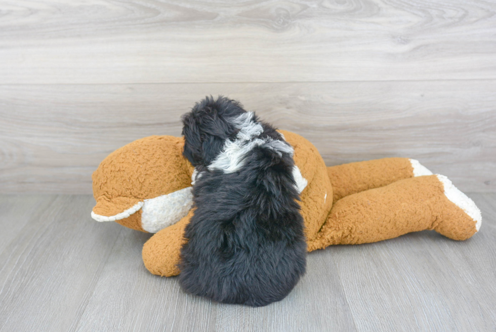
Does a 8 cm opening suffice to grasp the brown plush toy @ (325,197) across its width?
No

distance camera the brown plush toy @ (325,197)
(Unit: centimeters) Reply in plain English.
The brown plush toy @ (325,197) has a depth from the camera of 73.7 cm.

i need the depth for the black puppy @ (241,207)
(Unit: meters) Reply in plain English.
The camera sees the black puppy @ (241,207) at a depth of 0.611 m.

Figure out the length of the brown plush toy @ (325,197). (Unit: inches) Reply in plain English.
The real-world length of the brown plush toy @ (325,197) comes to approximately 22.8 in.

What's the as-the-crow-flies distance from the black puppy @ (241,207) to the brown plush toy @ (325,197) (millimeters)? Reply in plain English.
The vector from the black puppy @ (241,207) to the brown plush toy @ (325,197) has a length of 178 mm.

